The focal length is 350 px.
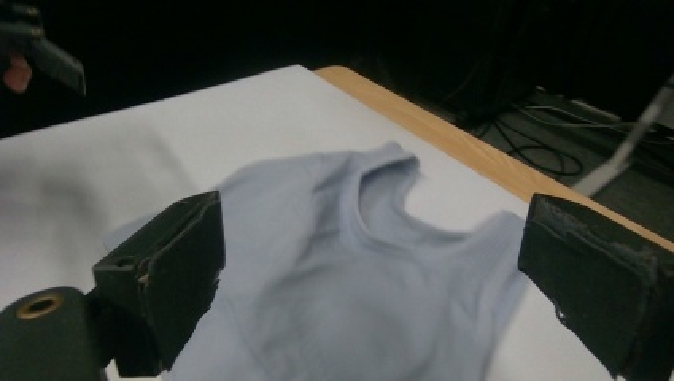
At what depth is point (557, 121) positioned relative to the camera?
186.2 centimetres

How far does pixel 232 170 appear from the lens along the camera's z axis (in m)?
0.406

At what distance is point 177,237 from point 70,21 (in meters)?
0.766

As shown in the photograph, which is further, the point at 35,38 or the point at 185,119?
the point at 185,119

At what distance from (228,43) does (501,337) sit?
82.9cm

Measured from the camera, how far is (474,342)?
25.0 centimetres

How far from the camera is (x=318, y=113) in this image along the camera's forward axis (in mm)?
515

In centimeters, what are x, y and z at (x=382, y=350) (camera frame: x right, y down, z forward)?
(3.2, 11.2, 24.1)

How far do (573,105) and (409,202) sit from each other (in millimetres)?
2143

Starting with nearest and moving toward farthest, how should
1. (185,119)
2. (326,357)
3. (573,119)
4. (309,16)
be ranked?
(326,357)
(185,119)
(309,16)
(573,119)

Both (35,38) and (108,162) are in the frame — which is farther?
(108,162)

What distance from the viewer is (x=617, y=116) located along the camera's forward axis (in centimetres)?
184.4

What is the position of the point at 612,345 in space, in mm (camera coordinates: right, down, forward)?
(53, 30, 65)

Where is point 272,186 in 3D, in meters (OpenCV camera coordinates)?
(-0.061, -0.003, 0.333)

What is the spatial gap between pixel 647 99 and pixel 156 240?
2340 mm

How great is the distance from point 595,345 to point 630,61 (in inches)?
88.43

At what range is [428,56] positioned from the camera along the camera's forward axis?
162.1cm

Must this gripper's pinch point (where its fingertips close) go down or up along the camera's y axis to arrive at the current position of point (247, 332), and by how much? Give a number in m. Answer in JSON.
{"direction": "down", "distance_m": 0.091}

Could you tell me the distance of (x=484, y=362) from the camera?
0.241 meters

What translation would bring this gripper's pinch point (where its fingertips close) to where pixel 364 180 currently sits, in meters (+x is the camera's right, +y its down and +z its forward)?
(0.021, -0.017, 0.252)

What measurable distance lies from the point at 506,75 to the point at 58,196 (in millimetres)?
1767

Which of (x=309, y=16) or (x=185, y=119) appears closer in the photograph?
(x=185, y=119)

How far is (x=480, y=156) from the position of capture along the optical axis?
0.483 meters

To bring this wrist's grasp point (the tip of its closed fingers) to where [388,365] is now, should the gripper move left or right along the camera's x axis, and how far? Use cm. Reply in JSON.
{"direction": "right", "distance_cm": 2.7}

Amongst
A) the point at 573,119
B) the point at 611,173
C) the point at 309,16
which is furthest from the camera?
the point at 573,119

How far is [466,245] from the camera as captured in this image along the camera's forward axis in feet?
1.022

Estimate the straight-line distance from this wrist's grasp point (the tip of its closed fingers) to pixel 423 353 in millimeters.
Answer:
177
